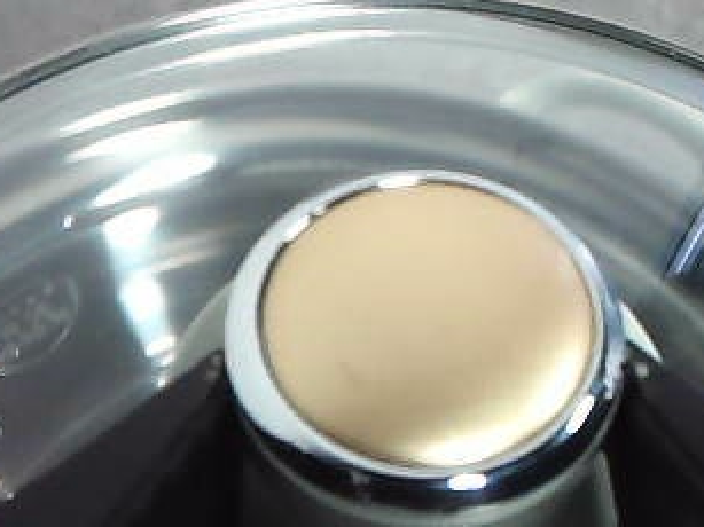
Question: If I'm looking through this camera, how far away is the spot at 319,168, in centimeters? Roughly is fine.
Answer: 21cm.

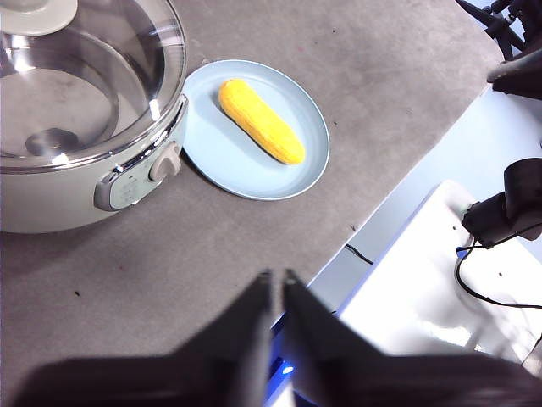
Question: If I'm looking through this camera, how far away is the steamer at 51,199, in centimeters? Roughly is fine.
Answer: 29cm.

